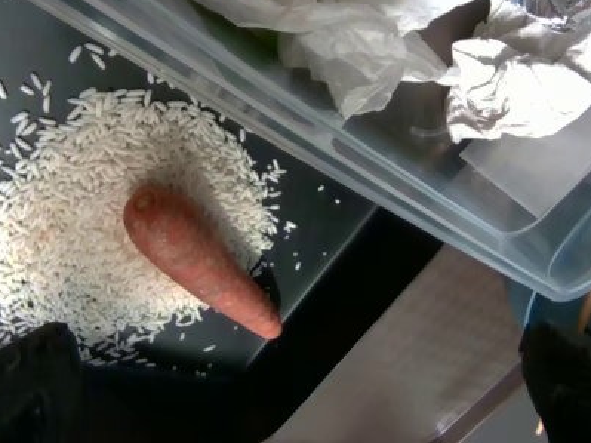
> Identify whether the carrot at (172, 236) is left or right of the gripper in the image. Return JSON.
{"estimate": "left"}
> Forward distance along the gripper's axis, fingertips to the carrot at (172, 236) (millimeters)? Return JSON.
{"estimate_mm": 82}
